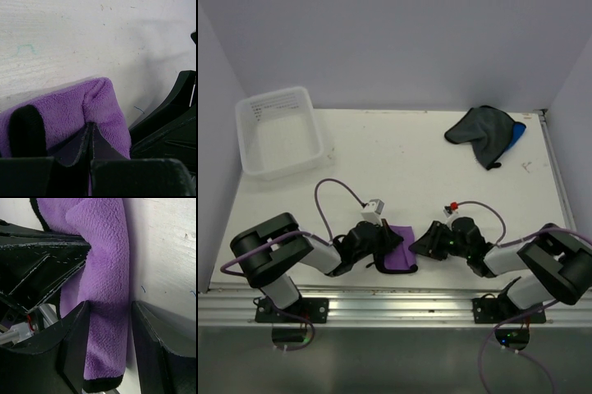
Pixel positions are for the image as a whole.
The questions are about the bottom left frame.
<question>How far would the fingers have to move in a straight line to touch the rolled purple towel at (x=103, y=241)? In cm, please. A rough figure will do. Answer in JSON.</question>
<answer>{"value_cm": 5}</answer>
